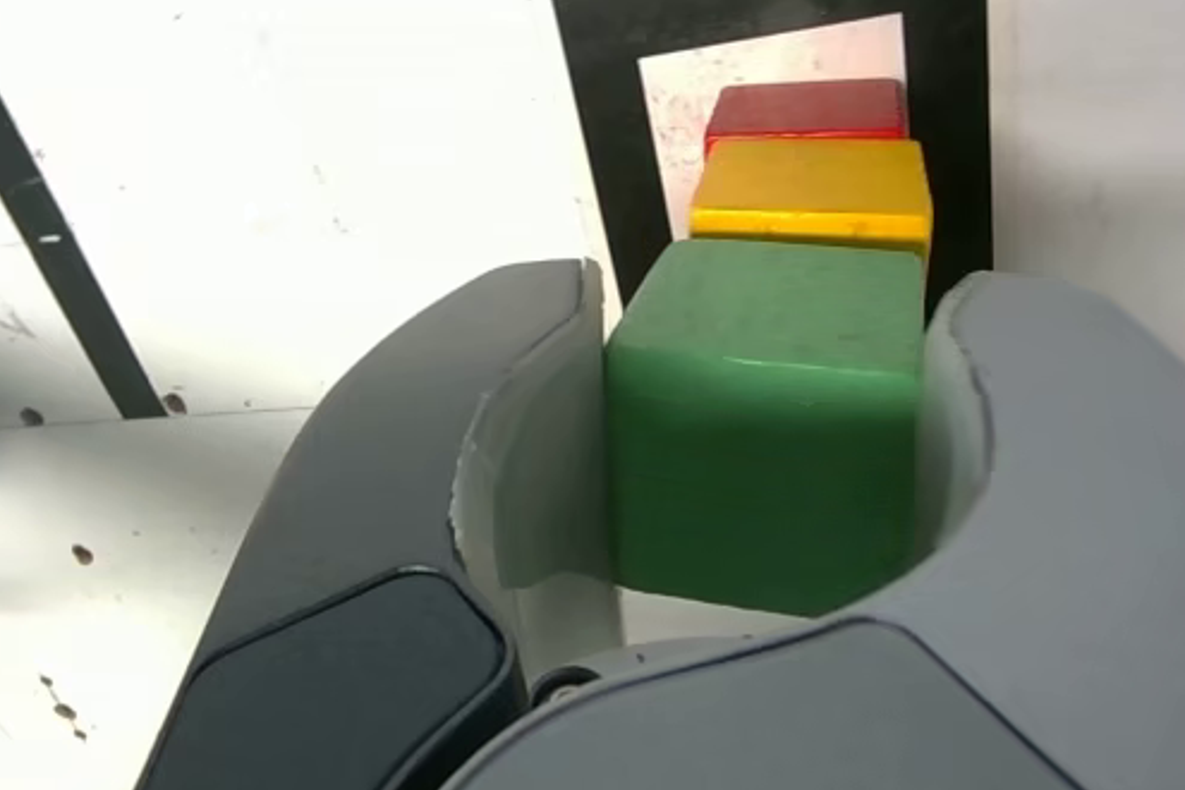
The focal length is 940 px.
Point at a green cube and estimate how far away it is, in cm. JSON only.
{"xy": [786, 506], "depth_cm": 12.0}
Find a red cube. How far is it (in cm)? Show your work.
Location: (865, 106)
Endpoints: (709, 122), (904, 103)
Apparent size = sqrt((904 - 709)^2 + (122 - 103)^2) = 196 px
Actual size: about 4.2 cm
Distance = focal length * actual size / apparent size = 940 * 4.2 / 196 = 20.1 cm
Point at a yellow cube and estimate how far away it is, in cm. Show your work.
Location: (824, 190)
Endpoints: (703, 178), (930, 200)
Apparent size = sqrt((930 - 703)^2 + (200 - 178)^2) = 228 px
Actual size: about 4.0 cm
Distance = focal length * actual size / apparent size = 940 * 4.0 / 228 = 16.5 cm
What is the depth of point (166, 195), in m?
0.276
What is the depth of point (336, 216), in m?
0.268
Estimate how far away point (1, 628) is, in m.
0.413
